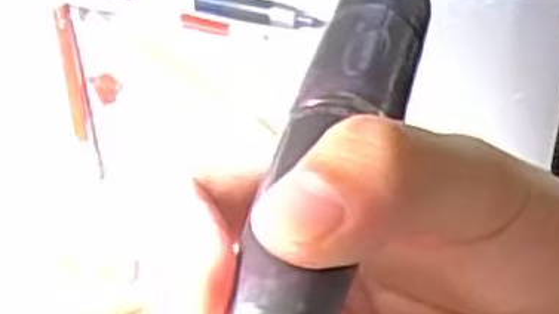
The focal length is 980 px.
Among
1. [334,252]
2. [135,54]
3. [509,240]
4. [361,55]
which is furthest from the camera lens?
[135,54]

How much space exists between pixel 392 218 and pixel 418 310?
0.07 meters

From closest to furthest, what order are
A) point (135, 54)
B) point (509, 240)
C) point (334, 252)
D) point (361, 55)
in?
1. point (334, 252)
2. point (509, 240)
3. point (361, 55)
4. point (135, 54)

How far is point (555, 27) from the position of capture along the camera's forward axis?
1.462 feet

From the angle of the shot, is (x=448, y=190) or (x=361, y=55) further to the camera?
(x=361, y=55)

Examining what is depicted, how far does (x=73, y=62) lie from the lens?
0.40m

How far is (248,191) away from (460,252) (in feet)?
0.16

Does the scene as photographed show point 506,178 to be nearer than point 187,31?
Yes

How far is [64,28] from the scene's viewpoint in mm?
415

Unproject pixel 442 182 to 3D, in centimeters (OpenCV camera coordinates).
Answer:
(3.2, 0.5, 19.3)

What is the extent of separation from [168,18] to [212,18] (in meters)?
0.02

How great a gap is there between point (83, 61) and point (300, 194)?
0.24m

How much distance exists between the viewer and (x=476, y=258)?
211 millimetres

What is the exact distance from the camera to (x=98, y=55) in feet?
1.31

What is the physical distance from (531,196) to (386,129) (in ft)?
0.15

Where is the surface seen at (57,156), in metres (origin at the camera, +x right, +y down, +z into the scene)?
(-0.082, 0.000, 0.358)

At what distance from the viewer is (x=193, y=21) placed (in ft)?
1.38

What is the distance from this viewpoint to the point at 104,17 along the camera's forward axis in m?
0.42

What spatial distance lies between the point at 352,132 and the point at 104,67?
0.23 metres

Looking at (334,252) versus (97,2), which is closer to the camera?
(334,252)

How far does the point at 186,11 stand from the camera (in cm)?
42.2

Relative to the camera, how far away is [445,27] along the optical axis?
0.45m

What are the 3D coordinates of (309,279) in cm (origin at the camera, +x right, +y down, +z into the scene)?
(0.5, 2.2, 17.6)
